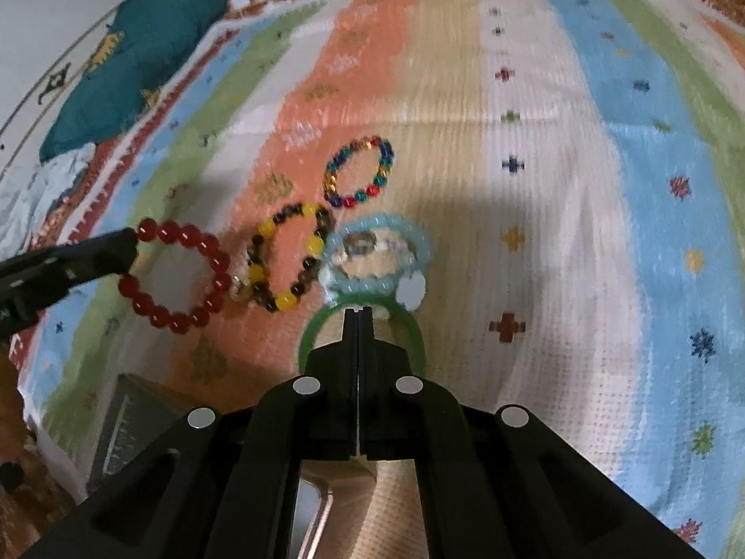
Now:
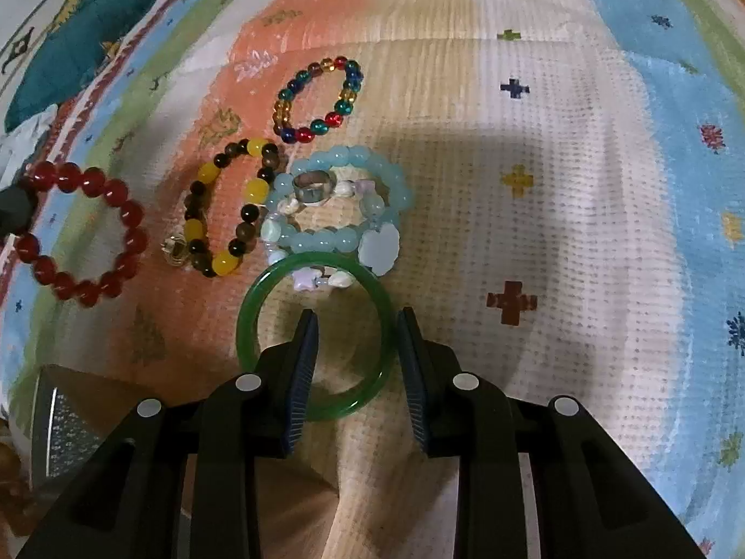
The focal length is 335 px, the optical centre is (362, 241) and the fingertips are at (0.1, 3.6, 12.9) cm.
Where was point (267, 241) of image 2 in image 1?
[324, 285]
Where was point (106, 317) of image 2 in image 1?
[167, 342]
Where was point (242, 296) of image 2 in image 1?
[301, 326]
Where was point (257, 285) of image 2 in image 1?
[314, 318]
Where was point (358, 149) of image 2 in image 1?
[393, 215]
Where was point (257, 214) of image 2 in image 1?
[315, 264]
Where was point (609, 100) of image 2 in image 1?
[587, 169]
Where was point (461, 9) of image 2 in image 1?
[472, 93]
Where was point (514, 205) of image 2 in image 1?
[510, 256]
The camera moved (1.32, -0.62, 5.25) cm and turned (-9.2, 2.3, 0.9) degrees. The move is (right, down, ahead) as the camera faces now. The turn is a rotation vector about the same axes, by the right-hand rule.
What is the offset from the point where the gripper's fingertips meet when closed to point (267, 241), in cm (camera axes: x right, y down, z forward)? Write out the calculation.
In image 1: (324, 285)
Lens distortion: small
Corrected for the turn = (324, 285) rotated by (9.2, -2.3, -0.9) degrees = (311, 232)
Disparity in x = 311 - 267 = 44 px
Pixels from centre = 311 - 362 = -51 px
Depth = (focal length × move right - pixels from centre × move ahead) / disparity = (335 × 1.32 - (-51) × 5.25) / 44 = (442.2 - (-267.75)) / 44 = 709.95 / 44 = 16.1 cm
Right of the camera = (x - centre x) × depth / focal length = (267 - 362) × 16.1 / 335 = -4.6 cm
Down from the camera = (y - centre y) × depth / focal length = (241 - 241) × 16.1 / 335 = 0.0 cm
From the fingertips = (right, down, depth) - fingertips = (-4.6, 0.0, 16.1) - (0.1, 3.6, 12.9) = (-4.7, -3.6, 3.2) cm
Is that point where the fingertips would close? no
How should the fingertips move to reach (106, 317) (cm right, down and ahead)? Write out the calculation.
In image 1: (167, 342)
Lens distortion: too large to triangulate
Depth by eye ≈ 18.1 cm
Right of the camera ≈ -18.2 cm
Down from the camera ≈ 5.4 cm
From the fingertips = (right, down, depth) - fingertips = (-18.2, 5.4, 18.1) - (0.1, 3.6, 12.9) = (-18.3, 1.8, 5.2) cm
Is that point where the fingertips would close? no
